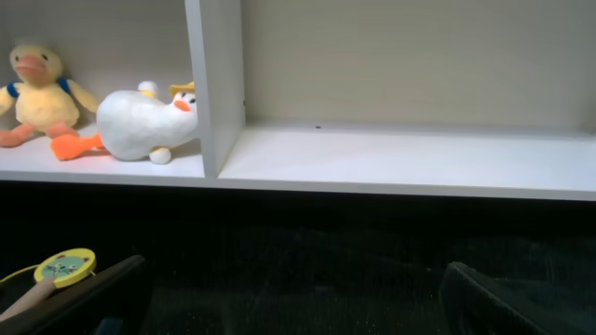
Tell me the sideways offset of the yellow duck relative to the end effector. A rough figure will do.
My estimate is 0.32 metres to the left.
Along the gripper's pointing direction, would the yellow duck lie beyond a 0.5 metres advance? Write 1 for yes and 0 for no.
0
